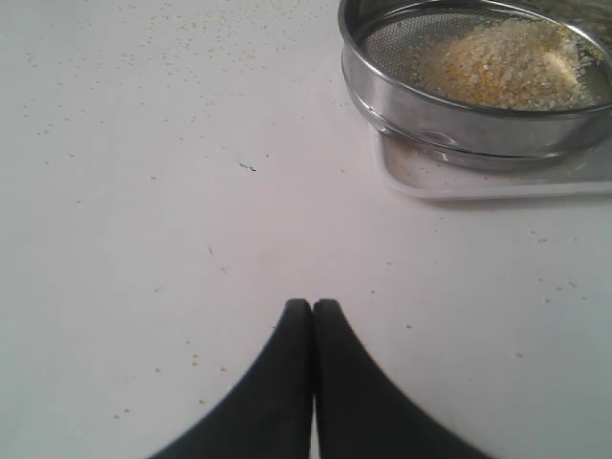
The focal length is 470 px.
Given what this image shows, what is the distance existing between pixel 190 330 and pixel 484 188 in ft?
0.619

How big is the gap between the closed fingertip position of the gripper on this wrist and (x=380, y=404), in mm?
48

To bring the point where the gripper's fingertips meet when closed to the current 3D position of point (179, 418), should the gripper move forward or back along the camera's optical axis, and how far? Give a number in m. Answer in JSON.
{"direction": "forward", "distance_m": 0.091}

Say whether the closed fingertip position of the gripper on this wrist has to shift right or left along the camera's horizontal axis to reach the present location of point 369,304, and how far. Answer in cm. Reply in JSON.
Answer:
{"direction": "right", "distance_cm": 3.2}

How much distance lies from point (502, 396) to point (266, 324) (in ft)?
0.373

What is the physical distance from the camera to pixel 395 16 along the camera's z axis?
1.291ft

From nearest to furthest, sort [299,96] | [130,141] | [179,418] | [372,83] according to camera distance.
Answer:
[179,418], [372,83], [130,141], [299,96]

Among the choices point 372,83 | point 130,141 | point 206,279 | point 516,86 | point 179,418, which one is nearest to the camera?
point 179,418

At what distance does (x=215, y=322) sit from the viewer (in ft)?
0.793

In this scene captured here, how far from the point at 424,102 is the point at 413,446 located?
23.2cm

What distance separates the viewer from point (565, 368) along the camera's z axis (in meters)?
0.219

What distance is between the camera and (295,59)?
399 millimetres

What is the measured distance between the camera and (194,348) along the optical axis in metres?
0.233

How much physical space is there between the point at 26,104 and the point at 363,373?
387 mm

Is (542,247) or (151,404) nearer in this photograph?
(151,404)

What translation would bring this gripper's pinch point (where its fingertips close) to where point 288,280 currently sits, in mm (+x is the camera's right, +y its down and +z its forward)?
(-11, 8, 138)

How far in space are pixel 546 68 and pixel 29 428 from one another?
36.7 centimetres

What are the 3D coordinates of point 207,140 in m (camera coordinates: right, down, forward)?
(-0.069, -0.049, 0.338)

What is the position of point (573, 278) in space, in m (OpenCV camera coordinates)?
(0.142, 0.037, 0.252)

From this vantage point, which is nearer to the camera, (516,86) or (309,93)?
(516,86)

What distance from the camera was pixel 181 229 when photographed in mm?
285

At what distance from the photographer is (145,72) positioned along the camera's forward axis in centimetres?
39.6

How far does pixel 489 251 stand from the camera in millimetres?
266

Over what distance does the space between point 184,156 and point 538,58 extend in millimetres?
256

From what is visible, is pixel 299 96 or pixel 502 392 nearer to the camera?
pixel 502 392

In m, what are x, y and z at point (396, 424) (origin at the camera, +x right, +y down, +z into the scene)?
(0.013, 0.030, 0.067)

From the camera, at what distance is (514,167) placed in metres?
0.290
